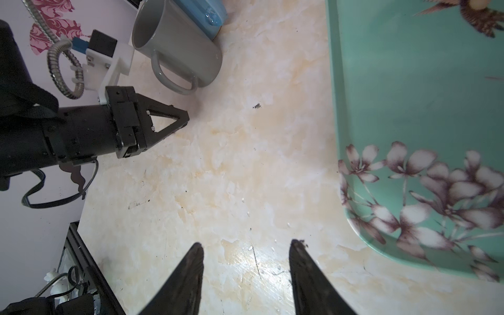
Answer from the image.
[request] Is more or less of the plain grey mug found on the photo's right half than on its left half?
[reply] less
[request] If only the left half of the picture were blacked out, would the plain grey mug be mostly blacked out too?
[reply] yes
